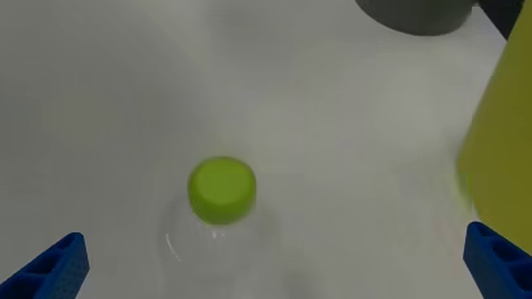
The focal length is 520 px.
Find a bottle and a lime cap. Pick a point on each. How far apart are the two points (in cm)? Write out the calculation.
Bottle: pixel (217, 263), depth ≈ 24.5 cm
Lime cap: pixel (215, 189), depth ≈ 22.7 cm
Offset across the image ≈ 3.8 cm
Depth offset = 24.5 − 22.7 = 1.8 cm
Straight-line distance = √(offset across the image² + depth offset²) = √(3.8² + 1.8²) = 4.2 cm
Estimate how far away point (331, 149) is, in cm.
50.3
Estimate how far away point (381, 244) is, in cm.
44.2
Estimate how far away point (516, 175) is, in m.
0.399
